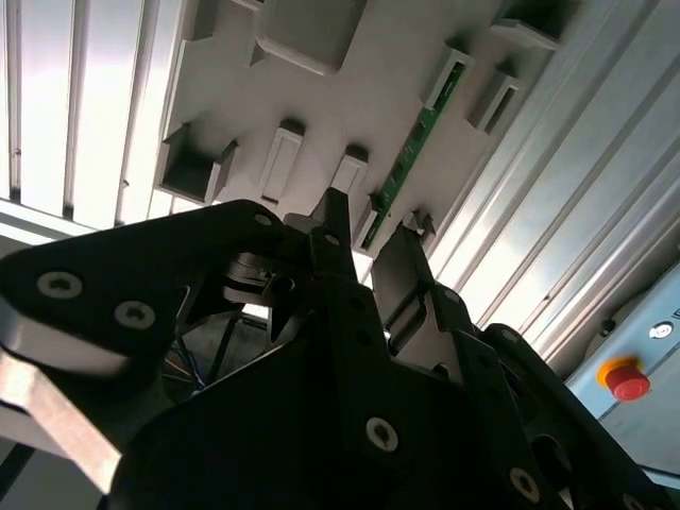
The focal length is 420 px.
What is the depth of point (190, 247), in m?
0.091
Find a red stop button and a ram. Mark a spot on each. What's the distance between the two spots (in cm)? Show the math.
Red stop button: pixel (619, 378), depth ≈ 33.4 cm
Ram: pixel (417, 133), depth ≈ 27.4 cm
Difference across the image ≈ 25.0 cm
Depth difference = 33.4 − 27.4 = 6.0 cm
Straight-line distance = √(difference across the image² + depth difference²) = √(25.0² + 6.0²) = 25.7 cm
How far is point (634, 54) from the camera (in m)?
0.261
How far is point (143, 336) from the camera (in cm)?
6.8
